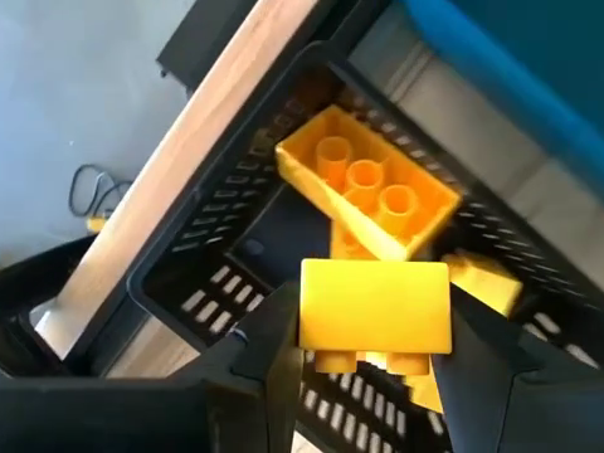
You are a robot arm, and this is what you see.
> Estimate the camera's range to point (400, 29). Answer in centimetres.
About 17.1 cm
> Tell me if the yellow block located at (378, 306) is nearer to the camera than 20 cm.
Yes
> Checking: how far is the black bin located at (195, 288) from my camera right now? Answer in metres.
About 0.172 m
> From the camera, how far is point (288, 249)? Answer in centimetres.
About 19.5 cm
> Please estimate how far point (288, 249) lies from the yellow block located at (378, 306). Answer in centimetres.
About 11.0 cm
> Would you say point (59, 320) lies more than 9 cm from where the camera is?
Yes
